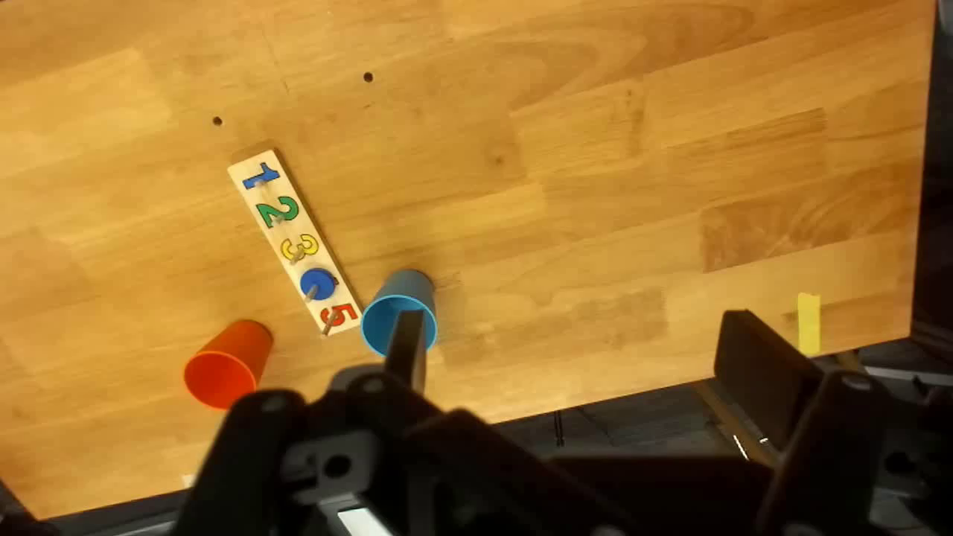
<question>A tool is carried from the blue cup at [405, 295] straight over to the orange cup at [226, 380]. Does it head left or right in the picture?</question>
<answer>left</answer>
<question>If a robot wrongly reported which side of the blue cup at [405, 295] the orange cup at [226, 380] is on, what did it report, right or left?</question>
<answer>right</answer>
